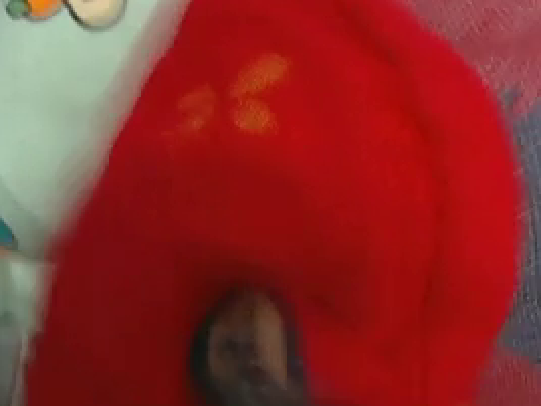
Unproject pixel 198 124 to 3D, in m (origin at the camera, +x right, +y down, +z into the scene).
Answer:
(-0.018, -0.019, 0.192)

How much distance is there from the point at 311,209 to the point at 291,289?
2.0 cm

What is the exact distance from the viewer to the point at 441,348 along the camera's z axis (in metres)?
0.196

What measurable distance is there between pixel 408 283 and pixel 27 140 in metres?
0.125

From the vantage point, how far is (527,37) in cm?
22.3

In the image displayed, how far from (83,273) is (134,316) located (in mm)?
17

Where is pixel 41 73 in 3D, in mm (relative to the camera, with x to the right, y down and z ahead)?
(-71, -40, 239)

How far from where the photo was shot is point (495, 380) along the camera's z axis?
208mm

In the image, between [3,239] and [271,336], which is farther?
[3,239]

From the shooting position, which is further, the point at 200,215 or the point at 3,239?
the point at 3,239

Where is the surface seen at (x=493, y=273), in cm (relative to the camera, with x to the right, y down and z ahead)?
(5.1, 1.7, 19.3)

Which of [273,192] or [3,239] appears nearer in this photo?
[273,192]

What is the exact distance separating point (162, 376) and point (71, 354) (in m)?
0.024

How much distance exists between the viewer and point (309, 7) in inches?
7.98

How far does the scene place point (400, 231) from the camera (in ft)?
0.612

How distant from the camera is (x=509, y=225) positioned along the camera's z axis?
192 mm

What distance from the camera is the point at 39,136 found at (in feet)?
0.787

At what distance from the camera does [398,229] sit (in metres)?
0.186

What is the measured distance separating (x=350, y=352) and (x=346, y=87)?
0.062m

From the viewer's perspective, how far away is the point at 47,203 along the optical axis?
9.44 inches

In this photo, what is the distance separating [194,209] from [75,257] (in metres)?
0.033
